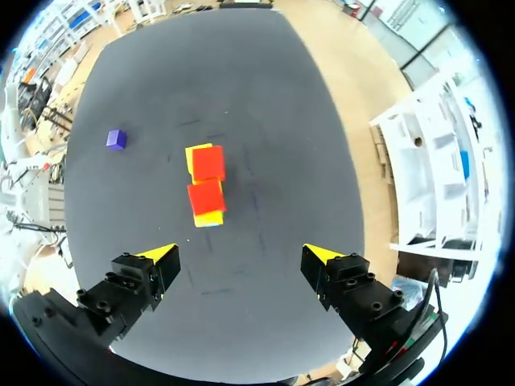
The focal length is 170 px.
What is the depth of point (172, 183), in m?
0.267
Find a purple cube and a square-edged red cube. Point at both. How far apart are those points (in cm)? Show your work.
Purple cube: at (117, 138), depth ≈ 23.6 cm
Square-edged red cube: at (206, 196), depth ≈ 15.3 cm
Offset across the image ≈ 22.3 cm
Depth offset = 23.6 - 15.3 = 8.3 cm
Distance = sqrt(offset across the image^2 + depth offset^2) = sqrt(22.3^2 + 8.3^2) = 23.8 cm
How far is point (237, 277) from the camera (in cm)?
25.7
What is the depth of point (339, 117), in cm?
30.8
